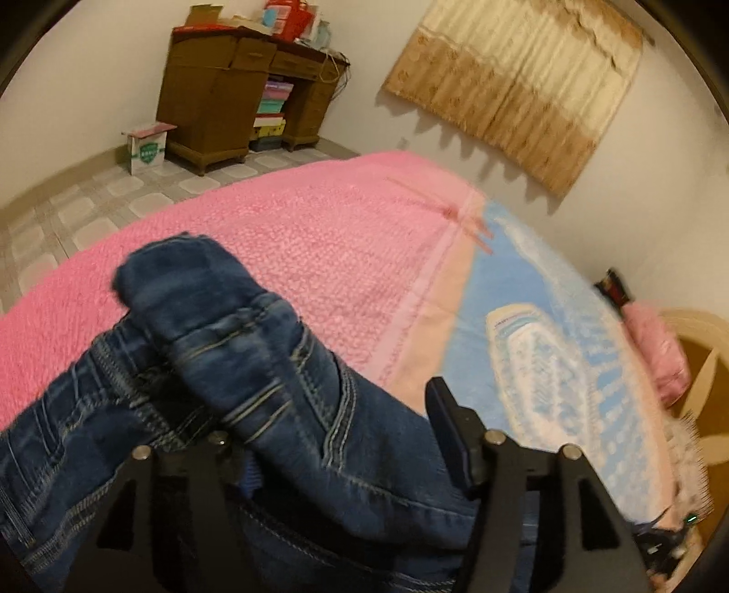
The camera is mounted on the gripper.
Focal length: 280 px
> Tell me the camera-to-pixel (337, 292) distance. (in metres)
0.235 m.
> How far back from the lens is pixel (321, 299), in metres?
0.222 m.
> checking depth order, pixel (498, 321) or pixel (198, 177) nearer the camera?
Pixel (498, 321).
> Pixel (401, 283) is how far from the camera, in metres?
0.283 m.
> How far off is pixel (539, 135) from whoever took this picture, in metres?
1.313 m.
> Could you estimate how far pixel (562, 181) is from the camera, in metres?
1.421 m.
